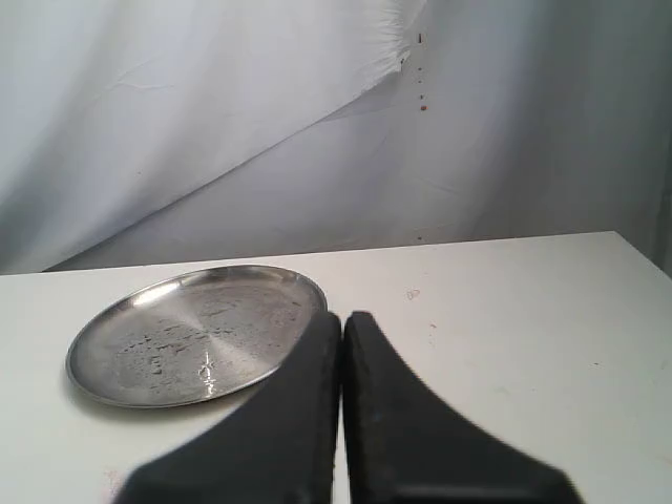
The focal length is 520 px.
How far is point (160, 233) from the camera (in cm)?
100.1
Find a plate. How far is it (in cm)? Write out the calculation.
Pixel: (201, 331)
Edge pixels: (71, 379), (322, 295)
Apparent size = sqrt((322 - 71)^2 + (379 - 295)^2) = 265 px
Physical size: about 25.6 cm
Distance = focal length * physical size / apparent size = 520 * 25.6 / 265 = 50.2 cm
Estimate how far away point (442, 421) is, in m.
0.071
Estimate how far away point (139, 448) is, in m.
0.410
